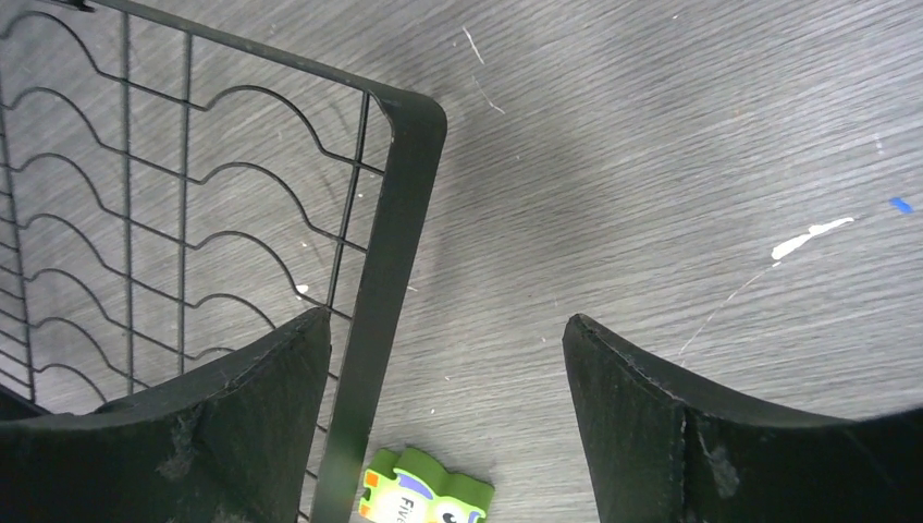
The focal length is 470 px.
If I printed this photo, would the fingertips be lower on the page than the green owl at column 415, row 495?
no
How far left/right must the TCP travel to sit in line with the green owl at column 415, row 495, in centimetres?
left by 1.9
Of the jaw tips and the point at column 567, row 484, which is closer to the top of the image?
the jaw tips
